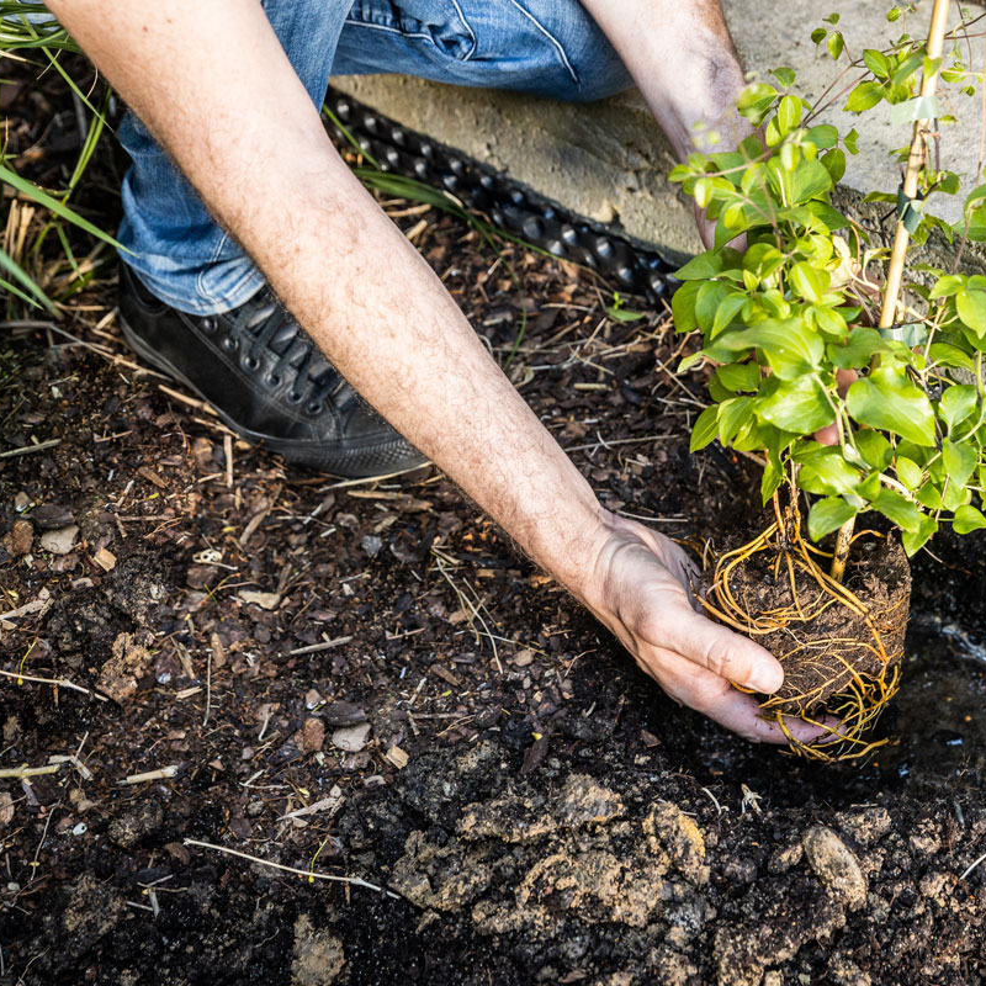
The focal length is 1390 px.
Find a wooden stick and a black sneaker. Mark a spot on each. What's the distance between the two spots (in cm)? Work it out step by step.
Wooden stick: at (290, 868), depth ≈ 78.6 cm
Black sneaker: at (264, 382), depth ≈ 99.2 cm
Difference across the image ≈ 30.2 cm
Depth difference = 99.2 - 78.6 = 20.6 cm
Distance = sqrt(difference across the image^2 + depth difference^2) = sqrt(30.2^2 + 20.6^2) = 36.6 cm
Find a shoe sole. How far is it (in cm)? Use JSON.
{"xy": [232, 424], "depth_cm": 100.4}
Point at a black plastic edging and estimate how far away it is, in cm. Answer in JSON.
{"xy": [662, 287], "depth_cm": 109.3}
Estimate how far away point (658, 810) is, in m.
0.787
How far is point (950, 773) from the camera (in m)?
0.871
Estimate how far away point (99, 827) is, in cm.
80.2
